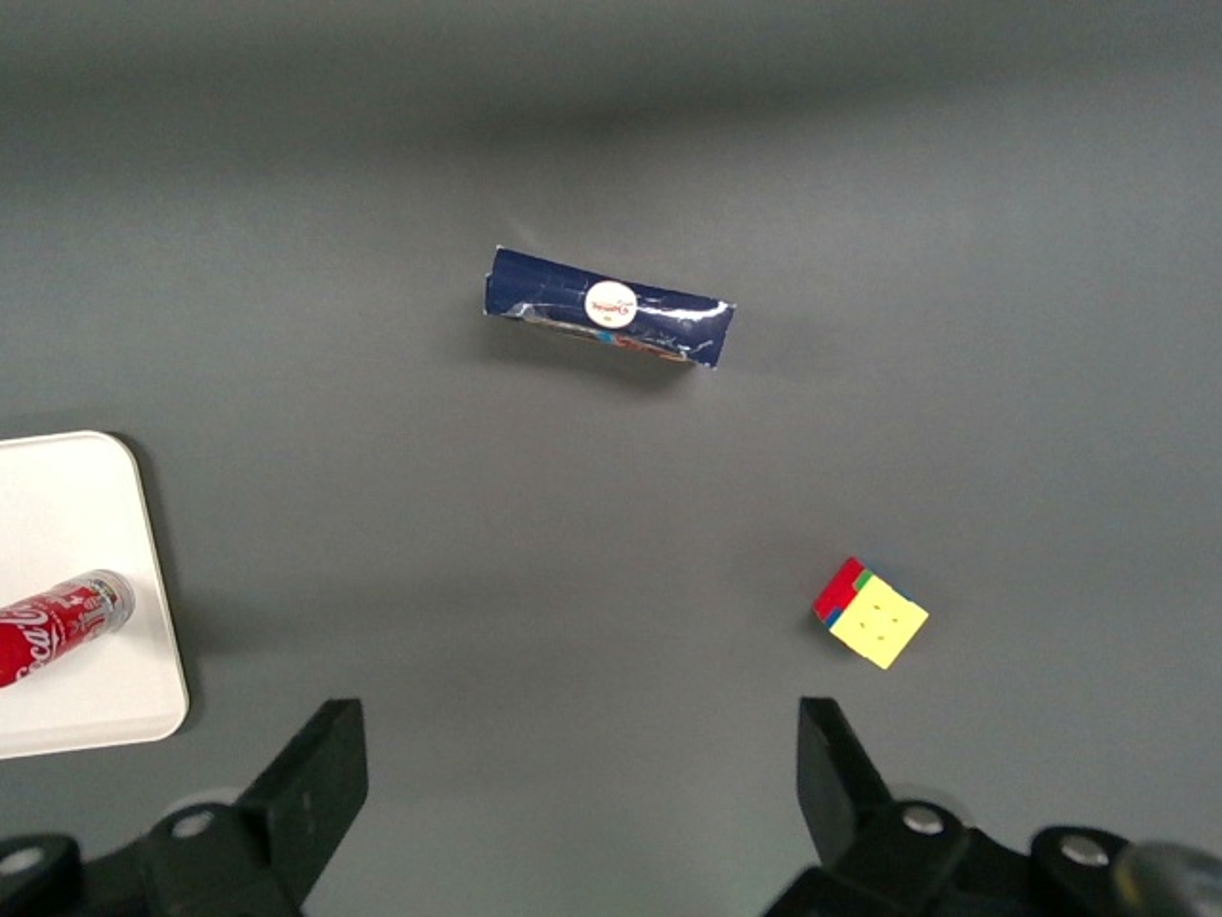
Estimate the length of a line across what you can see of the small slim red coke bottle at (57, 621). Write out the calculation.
True size ≈ 4.9 cm
Edge pixels: (43, 593), (72, 649)
Size in pixels = √((72 − 43)² + (649 − 593)²) = 63 px
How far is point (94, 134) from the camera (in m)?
0.560
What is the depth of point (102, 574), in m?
0.609
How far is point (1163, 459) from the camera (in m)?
0.609
